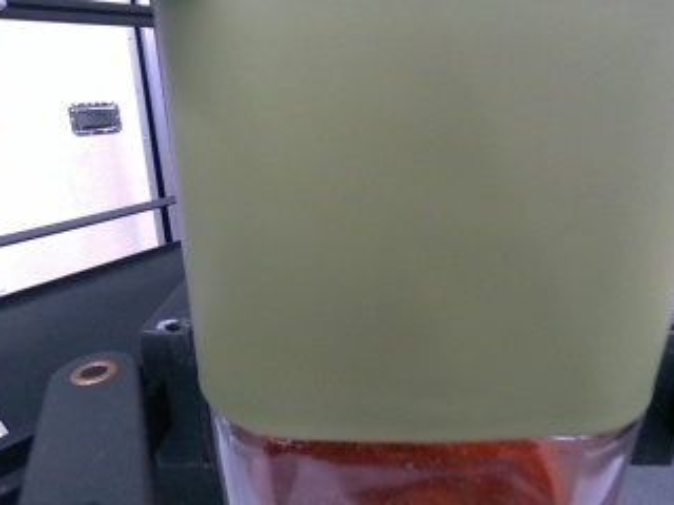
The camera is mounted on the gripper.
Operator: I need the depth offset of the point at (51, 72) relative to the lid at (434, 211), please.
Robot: Roughly 1.414 m farther from the camera.
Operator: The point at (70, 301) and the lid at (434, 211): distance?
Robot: That's roughly 0.249 m.
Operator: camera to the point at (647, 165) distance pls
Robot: Depth: 0.047 m.
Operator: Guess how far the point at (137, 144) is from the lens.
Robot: It's 1.694 m away.
